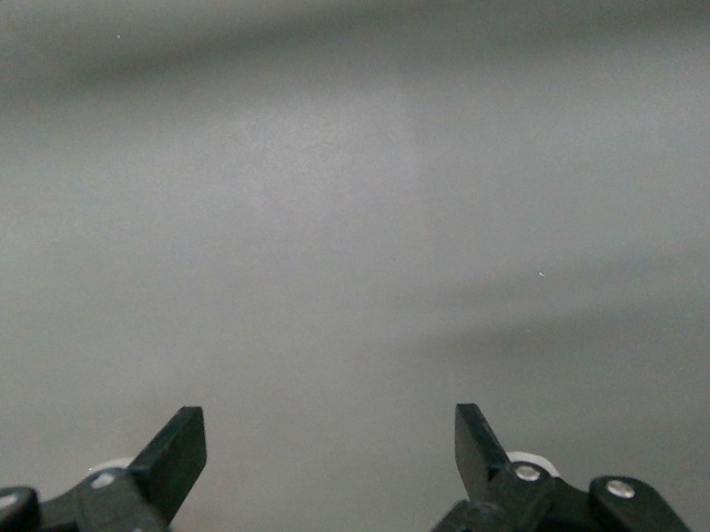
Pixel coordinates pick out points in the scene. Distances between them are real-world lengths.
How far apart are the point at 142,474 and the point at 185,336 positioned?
1.728 ft

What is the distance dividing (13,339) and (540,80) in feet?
2.65

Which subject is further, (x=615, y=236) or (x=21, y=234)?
(x=21, y=234)

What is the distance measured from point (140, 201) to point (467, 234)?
1.444ft

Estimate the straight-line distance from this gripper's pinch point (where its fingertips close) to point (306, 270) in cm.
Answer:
42.2

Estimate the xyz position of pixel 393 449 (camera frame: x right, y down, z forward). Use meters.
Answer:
(0.049, 0.252, 0.605)

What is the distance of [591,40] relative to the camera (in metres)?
0.51

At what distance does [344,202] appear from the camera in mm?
560

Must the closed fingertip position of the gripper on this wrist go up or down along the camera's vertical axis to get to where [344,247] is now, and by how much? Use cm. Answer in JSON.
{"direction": "up", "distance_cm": 9.3}

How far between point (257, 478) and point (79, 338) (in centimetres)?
33.0

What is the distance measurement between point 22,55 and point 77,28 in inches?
3.32

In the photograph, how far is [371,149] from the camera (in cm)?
54.7

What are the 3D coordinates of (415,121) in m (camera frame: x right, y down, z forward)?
(0.071, -0.188, 0.538)

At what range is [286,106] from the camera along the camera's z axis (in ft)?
1.80

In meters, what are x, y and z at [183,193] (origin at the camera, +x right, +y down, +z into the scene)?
(-0.234, -0.104, 0.575)

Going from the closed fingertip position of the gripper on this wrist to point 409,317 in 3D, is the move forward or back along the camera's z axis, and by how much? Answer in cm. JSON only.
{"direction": "forward", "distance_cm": 41.1}

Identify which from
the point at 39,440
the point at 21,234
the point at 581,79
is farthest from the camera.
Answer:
the point at 39,440

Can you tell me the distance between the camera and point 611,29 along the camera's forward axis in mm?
506

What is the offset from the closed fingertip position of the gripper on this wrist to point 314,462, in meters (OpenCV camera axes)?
(-0.053, 0.215, 0.454)

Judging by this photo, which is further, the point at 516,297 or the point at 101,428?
the point at 101,428

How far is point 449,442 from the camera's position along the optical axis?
0.60 meters

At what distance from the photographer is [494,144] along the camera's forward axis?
53.5cm

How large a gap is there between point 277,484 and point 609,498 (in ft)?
2.04

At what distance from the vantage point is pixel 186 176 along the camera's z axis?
22.47 inches

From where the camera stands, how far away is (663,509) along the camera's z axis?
0.299 ft

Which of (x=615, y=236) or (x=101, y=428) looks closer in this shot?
(x=615, y=236)

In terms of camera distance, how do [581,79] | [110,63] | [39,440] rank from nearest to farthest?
1. [581,79]
2. [110,63]
3. [39,440]
